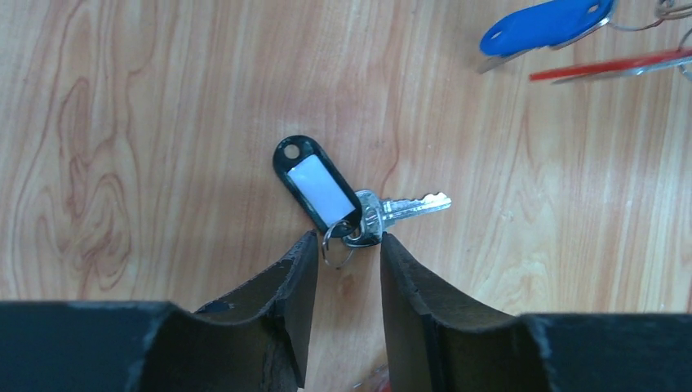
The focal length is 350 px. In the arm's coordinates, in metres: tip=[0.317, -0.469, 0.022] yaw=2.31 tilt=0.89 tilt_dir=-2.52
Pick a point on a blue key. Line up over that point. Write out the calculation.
Blue key: pixel (553, 24)
Going straight down, the gripper lands at: (347, 239)
Gap right in the picture ≈ 0.068 m
Gap up in the picture ≈ 0.080 m
Picture right, in the arm's axes = (cos(yaw), sin(yaw)) = (cos(2.31), sin(2.31)) = (-0.674, 0.739)
Picture up, in the arm's axes = (-sin(yaw), cos(yaw)) = (-0.739, -0.674)
Move = gap right × picture right + gap up × picture up = 0.068 × (-0.674, 0.739) + 0.080 × (-0.739, -0.674) = (-0.105, -0.004) m
Target = tip + move = (0.317, -0.469) + (-0.105, -0.004) = (0.212, -0.473) m
Length of the move = √((-0.105)² + (-0.004)²) = 0.105 m
Lined up to begin with (within 0.02 m)? 0.105 ≥ 0.02, so no
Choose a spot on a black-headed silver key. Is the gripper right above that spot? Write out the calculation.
Black-headed silver key: pixel (385, 211)
Going straight down, the gripper lands at: (347, 239)
Gap right in the picture ≈ 0.018 m
Gap up in the picture ≈ 0.012 m
Picture right, in the arm's axes = (cos(yaw), sin(yaw)) = (cos(2.31), sin(2.31)) = (-0.674, 0.739)
Picture up, in the arm's axes = (-sin(yaw), cos(yaw)) = (-0.739, -0.674)
Move = gap right × picture right + gap up × picture up = 0.018 × (-0.674, 0.739) + 0.012 × (-0.739, -0.674) = (-0.021, 0.005) m
Target = tip + move = (0.317, -0.469) + (-0.021, 0.005) = (0.296, -0.464) m
Length of the move = √((-0.021)² + 0.005²) = 0.022 m
Lined up (within 0.02 m)? 0.022 ≥ 0.02, so no
